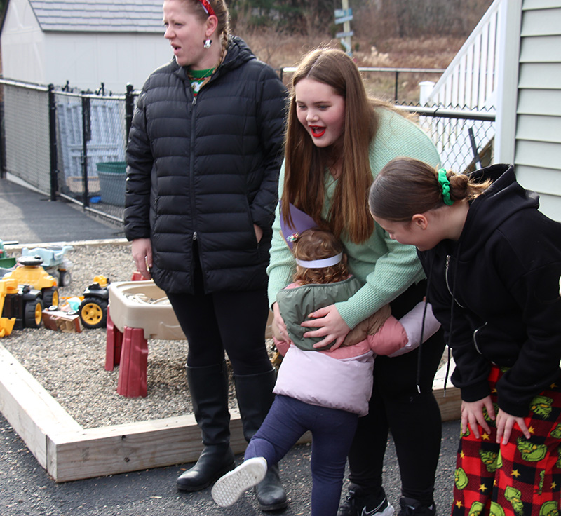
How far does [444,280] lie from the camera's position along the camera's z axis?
198cm

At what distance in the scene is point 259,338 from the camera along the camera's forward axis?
287cm

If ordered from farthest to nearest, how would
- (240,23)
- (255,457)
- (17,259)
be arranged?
(240,23), (17,259), (255,457)

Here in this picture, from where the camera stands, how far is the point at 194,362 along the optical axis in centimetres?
300

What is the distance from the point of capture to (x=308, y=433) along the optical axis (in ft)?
11.0

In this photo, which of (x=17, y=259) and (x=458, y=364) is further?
(x=17, y=259)

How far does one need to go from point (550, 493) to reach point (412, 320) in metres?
0.66

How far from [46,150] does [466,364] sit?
34.5 ft

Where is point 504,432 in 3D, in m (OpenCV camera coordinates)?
(0.61, 0.48, 1.88)

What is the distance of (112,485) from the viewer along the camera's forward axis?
2.94 m

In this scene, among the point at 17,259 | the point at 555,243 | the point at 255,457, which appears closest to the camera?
the point at 555,243

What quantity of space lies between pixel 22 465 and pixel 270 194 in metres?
1.67

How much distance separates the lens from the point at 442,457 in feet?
10.4

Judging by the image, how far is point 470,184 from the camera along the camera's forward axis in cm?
190

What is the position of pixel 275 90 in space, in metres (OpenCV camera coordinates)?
(-0.02, -0.67, 2.74)

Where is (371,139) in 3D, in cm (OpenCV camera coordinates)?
(29, -38, 219)

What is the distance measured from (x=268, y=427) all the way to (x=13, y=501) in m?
1.25

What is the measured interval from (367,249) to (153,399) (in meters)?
1.80

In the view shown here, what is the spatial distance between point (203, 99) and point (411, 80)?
24537 millimetres

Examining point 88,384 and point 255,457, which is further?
point 88,384

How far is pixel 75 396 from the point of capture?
12.0 ft

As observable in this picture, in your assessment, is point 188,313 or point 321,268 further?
point 188,313

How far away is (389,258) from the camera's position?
2.22 metres
